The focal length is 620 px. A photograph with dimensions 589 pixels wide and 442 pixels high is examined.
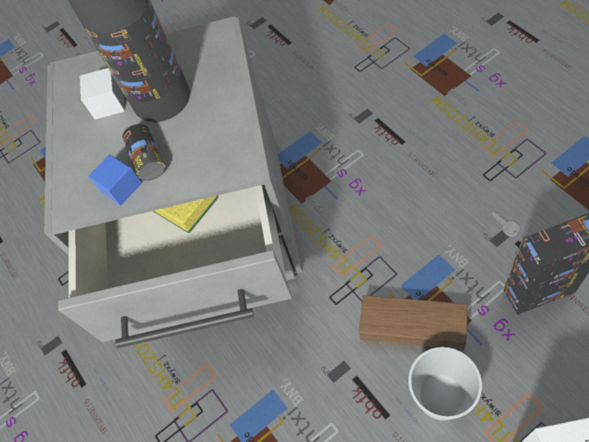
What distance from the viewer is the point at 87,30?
647 millimetres

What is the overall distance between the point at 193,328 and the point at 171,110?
265 mm

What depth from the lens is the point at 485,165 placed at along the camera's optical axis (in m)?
0.974

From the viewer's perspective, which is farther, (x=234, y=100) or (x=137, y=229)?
(x=137, y=229)

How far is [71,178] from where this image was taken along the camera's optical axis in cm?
74.7

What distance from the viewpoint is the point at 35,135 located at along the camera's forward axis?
114.4 cm

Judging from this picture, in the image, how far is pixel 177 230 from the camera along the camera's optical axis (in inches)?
32.97

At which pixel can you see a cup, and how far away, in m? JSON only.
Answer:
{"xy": [445, 383], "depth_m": 0.824}

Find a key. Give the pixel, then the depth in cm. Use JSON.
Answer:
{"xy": [508, 225], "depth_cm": 91.7}

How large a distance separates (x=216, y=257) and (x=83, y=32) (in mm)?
697

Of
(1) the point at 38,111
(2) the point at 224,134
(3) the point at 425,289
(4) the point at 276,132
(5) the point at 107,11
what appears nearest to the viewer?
(5) the point at 107,11

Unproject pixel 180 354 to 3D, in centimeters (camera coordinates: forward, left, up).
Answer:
(90.2, 16.6, -19.4)

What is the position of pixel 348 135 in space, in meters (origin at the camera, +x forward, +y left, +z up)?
(1.039, -0.090, 0.142)

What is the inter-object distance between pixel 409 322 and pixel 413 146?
31.2cm

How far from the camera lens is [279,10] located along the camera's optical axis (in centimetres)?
120.2

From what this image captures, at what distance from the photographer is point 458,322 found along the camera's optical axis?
32.63 inches

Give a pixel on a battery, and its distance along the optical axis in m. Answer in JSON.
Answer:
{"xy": [143, 152], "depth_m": 0.707}

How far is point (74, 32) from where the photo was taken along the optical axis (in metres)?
1.260

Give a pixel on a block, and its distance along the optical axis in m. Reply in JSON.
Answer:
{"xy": [414, 322], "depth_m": 0.838}

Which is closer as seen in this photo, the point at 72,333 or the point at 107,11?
the point at 107,11

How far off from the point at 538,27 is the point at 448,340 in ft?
1.990
